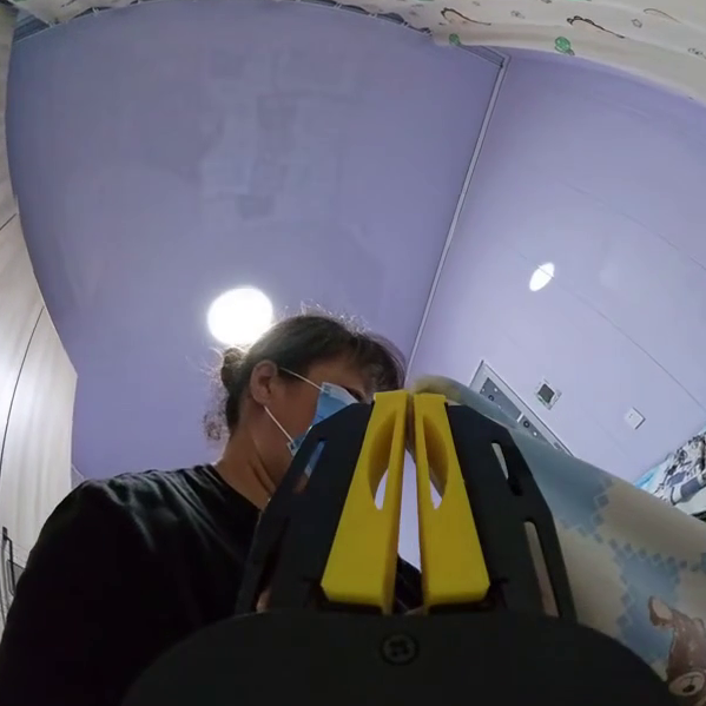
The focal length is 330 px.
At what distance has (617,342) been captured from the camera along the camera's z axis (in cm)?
141.3

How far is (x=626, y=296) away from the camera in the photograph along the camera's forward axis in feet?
4.38

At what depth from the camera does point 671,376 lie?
3.737 ft

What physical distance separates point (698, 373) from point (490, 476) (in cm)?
181.8

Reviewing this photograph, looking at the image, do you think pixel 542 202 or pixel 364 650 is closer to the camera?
pixel 364 650

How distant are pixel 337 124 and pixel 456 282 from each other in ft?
4.82

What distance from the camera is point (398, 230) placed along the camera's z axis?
239.5 centimetres

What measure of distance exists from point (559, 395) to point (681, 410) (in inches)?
30.83

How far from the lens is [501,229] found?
2.05m

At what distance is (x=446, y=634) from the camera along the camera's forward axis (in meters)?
0.04

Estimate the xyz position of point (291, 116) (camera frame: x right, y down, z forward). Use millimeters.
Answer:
(-393, -1355, 1662)

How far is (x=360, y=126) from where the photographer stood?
5.928ft

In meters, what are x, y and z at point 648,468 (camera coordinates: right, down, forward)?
(1.613, 0.600, 1.271)

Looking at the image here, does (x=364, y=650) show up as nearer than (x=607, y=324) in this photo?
Yes

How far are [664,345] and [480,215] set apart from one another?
1530 mm

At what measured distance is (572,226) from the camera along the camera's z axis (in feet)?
5.14

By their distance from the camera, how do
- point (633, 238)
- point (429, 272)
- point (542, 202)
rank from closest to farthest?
point (633, 238) → point (542, 202) → point (429, 272)

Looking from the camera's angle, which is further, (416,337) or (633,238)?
(416,337)

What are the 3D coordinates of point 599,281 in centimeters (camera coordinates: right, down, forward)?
(131.3, -43.4, 147.1)

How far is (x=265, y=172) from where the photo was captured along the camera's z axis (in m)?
1.83

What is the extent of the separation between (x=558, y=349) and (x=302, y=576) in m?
2.13

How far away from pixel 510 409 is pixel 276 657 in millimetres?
2490

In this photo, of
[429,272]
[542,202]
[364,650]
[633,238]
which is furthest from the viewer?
[429,272]
